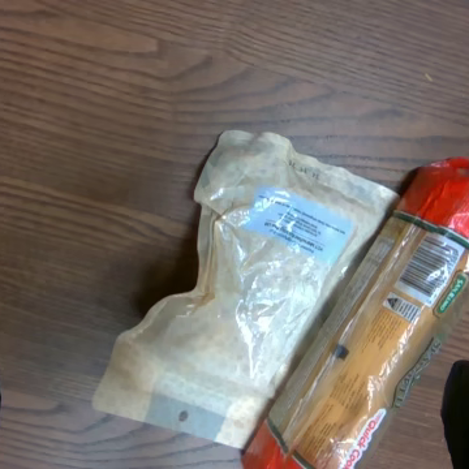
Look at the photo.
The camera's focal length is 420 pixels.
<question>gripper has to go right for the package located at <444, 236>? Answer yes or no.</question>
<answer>yes</answer>
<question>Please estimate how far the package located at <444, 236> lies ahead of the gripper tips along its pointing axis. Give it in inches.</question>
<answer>Around 6.9 inches forward.</answer>
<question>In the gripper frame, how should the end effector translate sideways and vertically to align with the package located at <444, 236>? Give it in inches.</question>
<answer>Shift 5.9 inches right and 1.9 inches down.</answer>
